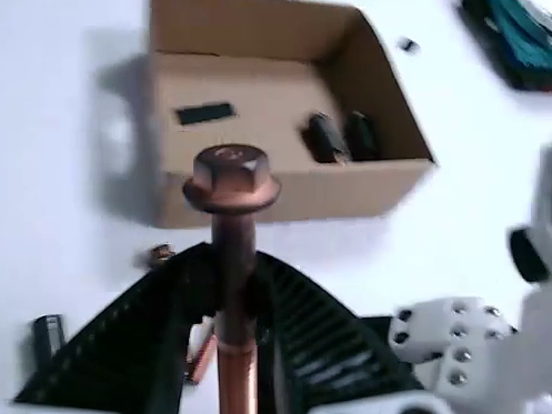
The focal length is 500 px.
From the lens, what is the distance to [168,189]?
30.6 cm

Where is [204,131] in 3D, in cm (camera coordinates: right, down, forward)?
(-5.8, -6.2, 40.6)

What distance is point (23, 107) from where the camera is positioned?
1.239ft

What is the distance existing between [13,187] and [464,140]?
1.310ft

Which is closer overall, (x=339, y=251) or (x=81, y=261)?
(x=81, y=261)

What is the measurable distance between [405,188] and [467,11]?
15.75 inches

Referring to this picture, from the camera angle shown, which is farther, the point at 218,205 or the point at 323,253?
the point at 323,253

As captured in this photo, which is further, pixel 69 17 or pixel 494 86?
pixel 494 86

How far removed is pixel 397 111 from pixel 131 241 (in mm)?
233

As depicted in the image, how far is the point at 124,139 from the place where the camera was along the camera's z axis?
1.260 feet

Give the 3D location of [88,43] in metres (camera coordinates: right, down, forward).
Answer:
(-0.167, -0.145, 0.436)

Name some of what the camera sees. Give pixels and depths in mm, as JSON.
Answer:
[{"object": "copper bolt", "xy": [231, 198], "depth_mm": 115}]

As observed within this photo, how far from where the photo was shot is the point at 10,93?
1.254 feet

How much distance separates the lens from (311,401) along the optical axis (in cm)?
8.3

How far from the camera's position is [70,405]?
80 mm

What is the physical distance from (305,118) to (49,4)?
0.855 feet

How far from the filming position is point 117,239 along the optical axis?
333 millimetres

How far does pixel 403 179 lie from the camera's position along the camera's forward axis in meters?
0.357
